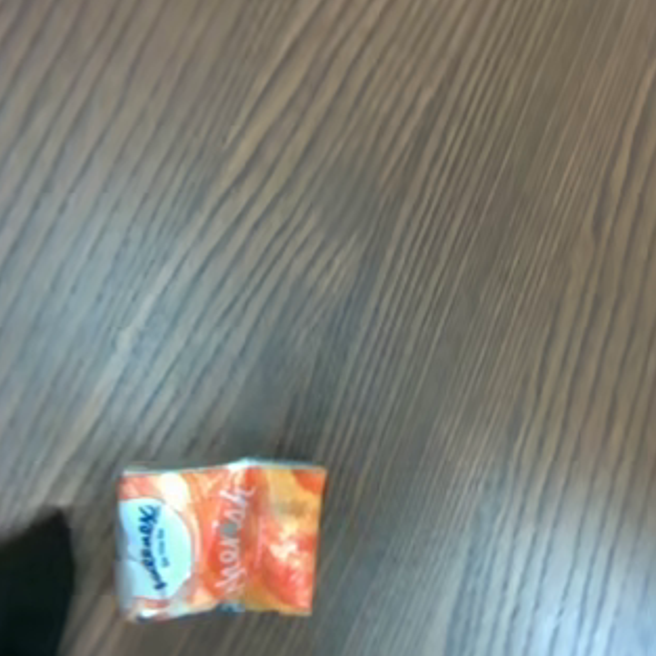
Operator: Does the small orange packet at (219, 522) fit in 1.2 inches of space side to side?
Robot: no
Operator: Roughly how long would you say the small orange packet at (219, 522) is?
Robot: 2.7 inches
